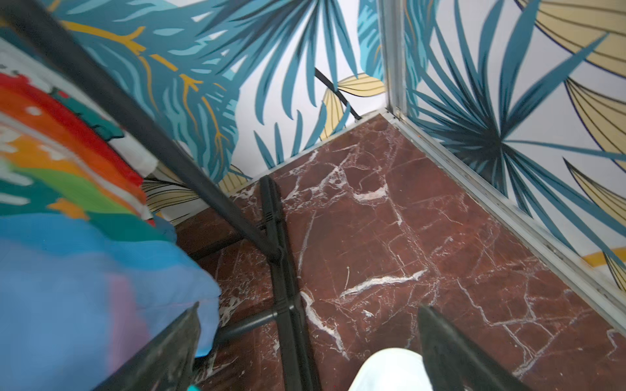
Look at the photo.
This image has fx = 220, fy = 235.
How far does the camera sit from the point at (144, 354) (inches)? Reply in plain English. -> The point at (144, 354) sits about 2.7 inches away.
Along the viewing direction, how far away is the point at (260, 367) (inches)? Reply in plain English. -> The point at (260, 367) sits about 12.7 inches away.
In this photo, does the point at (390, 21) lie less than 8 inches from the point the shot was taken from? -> nope
